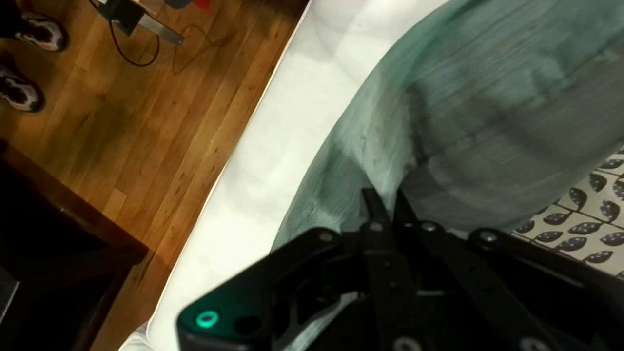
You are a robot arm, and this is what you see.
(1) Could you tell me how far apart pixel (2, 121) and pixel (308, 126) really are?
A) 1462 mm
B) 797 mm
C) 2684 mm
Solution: A) 1462 mm
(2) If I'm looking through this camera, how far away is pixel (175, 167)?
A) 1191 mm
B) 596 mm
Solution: A) 1191 mm
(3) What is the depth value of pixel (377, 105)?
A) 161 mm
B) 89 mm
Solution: A) 161 mm
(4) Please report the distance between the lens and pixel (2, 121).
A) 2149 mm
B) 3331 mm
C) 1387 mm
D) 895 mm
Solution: C) 1387 mm
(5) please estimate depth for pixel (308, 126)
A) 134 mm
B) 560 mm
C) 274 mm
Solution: B) 560 mm
